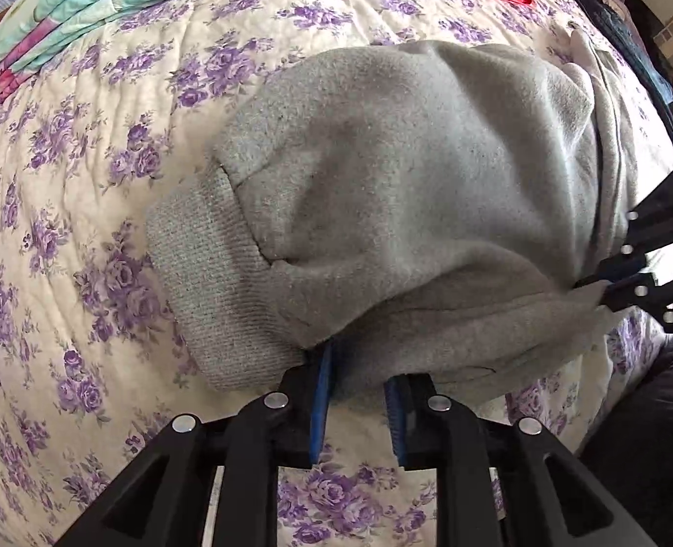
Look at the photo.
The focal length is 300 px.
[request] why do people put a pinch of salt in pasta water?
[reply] it seasons the pasta as it cooks so it doesn't taste bland.
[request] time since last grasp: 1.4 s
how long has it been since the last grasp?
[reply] 1.4 s
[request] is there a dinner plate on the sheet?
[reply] no, there's no dinner plate in view.
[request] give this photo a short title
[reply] gripper handling grey clothing
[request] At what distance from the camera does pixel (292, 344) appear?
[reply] 4.2 inches.
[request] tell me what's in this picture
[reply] a black gripper with blue pads is at a bunched-up grey garment with a ribbed edge, lying on a cream sheet with purple flowers.
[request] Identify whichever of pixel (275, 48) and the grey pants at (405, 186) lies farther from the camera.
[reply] Pixel (275, 48).
